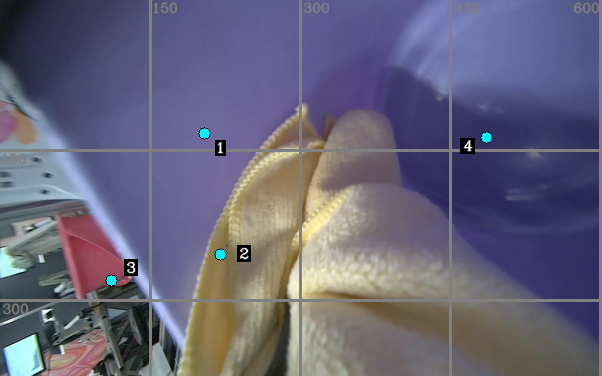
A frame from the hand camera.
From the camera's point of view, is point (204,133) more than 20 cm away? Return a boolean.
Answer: False
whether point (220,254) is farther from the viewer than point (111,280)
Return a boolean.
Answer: False
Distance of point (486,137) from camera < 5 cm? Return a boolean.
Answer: False
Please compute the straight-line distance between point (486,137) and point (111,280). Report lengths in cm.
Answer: Somewhere around 72.3 cm.
